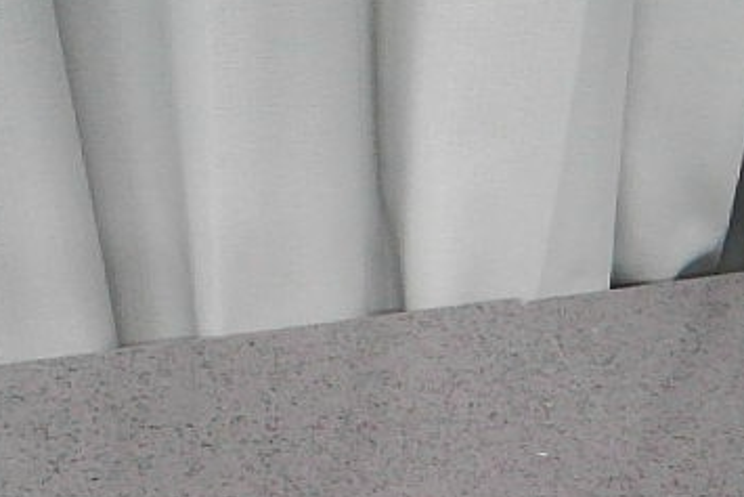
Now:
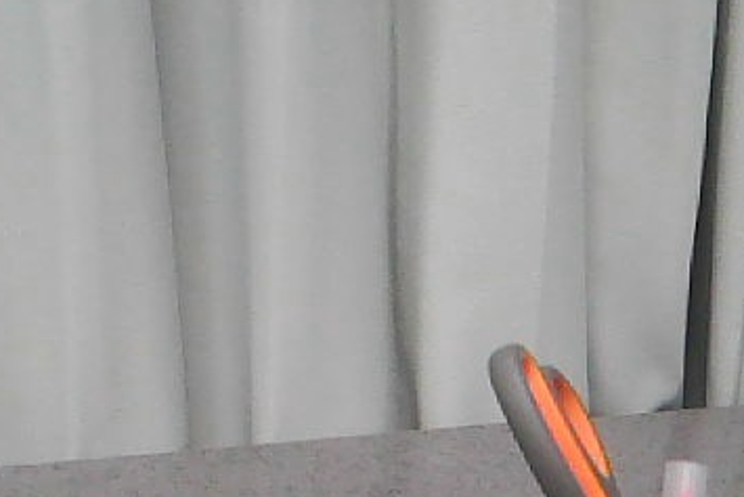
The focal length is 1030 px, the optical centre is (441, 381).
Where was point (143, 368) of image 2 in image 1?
[46, 252]
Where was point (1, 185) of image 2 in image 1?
out of view
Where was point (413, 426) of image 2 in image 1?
[397, 297]
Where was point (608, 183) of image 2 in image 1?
out of view
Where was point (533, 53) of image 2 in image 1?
out of view
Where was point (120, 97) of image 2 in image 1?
out of view
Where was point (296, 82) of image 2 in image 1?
out of view
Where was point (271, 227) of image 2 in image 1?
[209, 74]
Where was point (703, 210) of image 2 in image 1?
out of view
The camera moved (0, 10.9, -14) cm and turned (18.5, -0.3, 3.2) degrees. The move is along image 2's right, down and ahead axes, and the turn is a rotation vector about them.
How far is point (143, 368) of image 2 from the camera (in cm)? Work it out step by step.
In image 1: (46, 252)
Lens distortion: small
With the camera's turn undone = (46, 252) rotated by (-18.5, 0.3, -3.2) degrees = (49, 610)
Disparity in y = 610 − 368 = 242 px
Pixels from centre = 610 − 381 = 229 px
Depth = (focal length × move down − pixels from centre × move ahead) / disparity = (1030 × 10.9 − 229 × (-14)) / 242 = (11227 − (-3206)) / 242 = 14433 / 242 = 59.6 cm
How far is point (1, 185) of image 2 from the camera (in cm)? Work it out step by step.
In image 1: out of view, so can't triangulate
Estimated depth ≈ 54.4 cm
